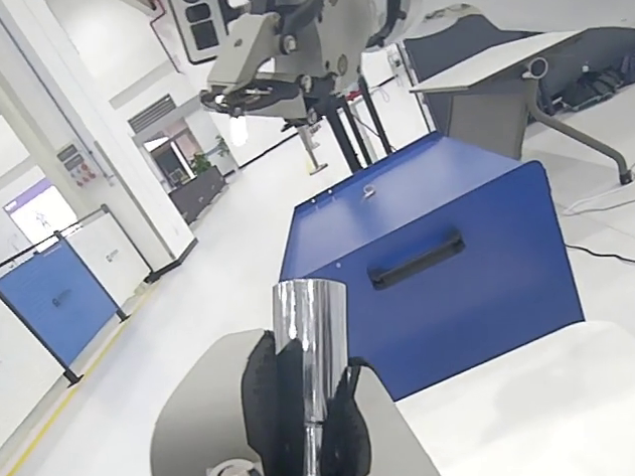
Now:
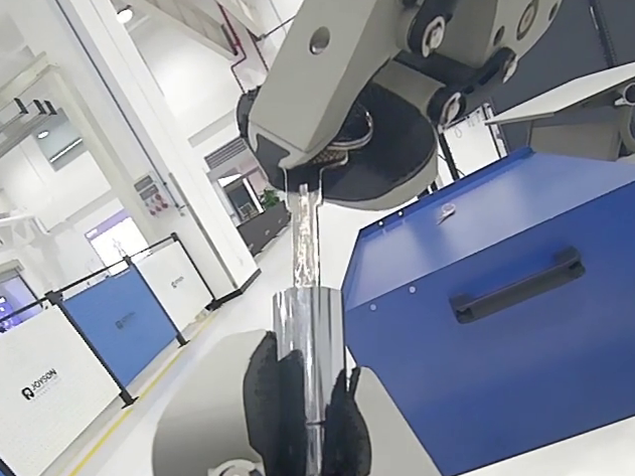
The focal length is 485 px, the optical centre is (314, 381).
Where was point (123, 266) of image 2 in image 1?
[53, 241]
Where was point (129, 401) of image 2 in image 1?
[74, 379]
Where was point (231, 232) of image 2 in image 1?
[164, 201]
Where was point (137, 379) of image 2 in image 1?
[80, 357]
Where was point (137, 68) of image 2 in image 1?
[50, 28]
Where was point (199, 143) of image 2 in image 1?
[121, 105]
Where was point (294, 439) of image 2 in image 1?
moved
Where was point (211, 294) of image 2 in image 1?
[149, 266]
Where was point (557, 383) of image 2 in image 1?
[451, 334]
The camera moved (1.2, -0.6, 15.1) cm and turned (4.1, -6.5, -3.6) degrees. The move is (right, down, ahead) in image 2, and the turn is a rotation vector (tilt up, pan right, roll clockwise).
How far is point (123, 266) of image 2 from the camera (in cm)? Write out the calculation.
Match in image 1: (53, 241)
Lens distortion: small
Corrected for the turn = (53, 241) rotated by (-4.1, 6.5, 3.6) degrees = (132, 271)
Parallax in x = 132 - 123 = 9 px, too small to triangulate
Depth ≈ 516.8 cm
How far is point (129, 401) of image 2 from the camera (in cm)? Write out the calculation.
Match in image 1: (74, 379)
Lens distortion: small
Corrected for the turn = (74, 379) rotated by (-4.1, 6.5, 3.6) degrees = (138, 400)
Parallax in x = 138 - 129 = 9 px, too small to triangulate
Depth ≈ 438.5 cm
